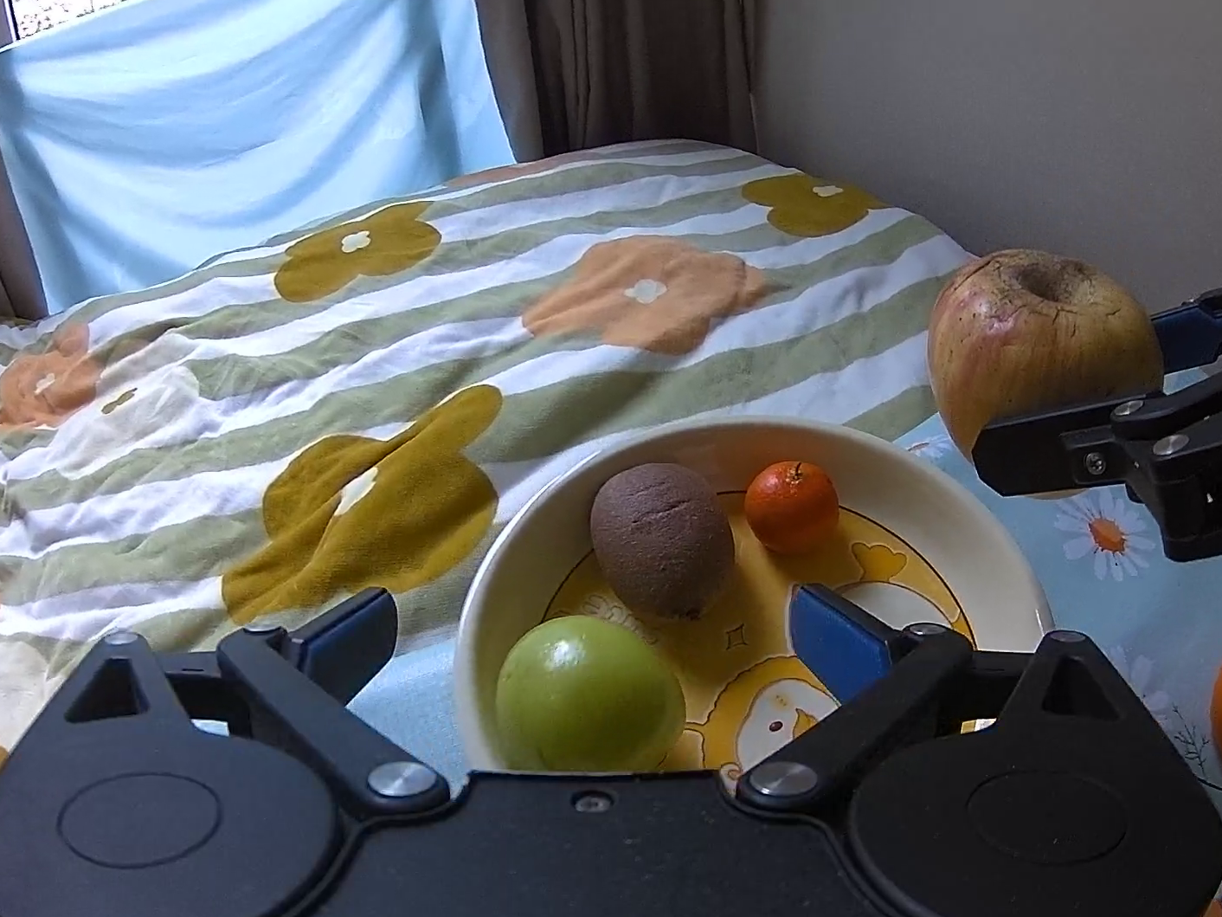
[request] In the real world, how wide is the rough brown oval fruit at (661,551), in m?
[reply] 0.047
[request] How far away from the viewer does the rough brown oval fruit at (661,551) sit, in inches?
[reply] 8.3
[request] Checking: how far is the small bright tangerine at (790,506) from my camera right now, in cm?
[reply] 23.1
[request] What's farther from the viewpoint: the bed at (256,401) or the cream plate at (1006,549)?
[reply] bed
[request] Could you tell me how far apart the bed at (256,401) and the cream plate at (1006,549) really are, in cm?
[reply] 73.5
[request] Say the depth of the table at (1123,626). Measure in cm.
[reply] 19.7
